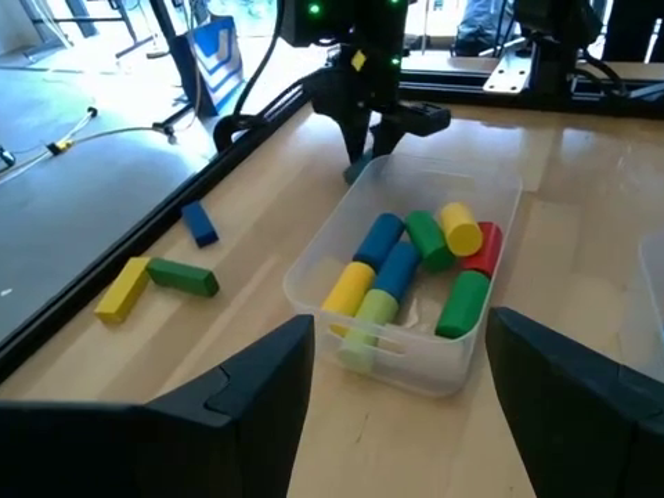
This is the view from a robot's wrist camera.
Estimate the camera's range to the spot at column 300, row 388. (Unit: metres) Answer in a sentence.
The camera is separated from the spot at column 300, row 388 by 0.088 m.
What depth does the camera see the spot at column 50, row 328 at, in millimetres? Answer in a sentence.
Along the camera's viewing axis, the spot at column 50, row 328 is 439 mm out.
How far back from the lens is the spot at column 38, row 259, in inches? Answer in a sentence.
The spot at column 38, row 259 is at a depth of 81.3 in.
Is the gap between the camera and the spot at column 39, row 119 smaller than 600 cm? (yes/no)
yes
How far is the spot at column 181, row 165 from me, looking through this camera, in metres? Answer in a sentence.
The distance from the camera to the spot at column 181, row 165 is 2.549 m.
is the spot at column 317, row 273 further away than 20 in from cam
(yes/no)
no
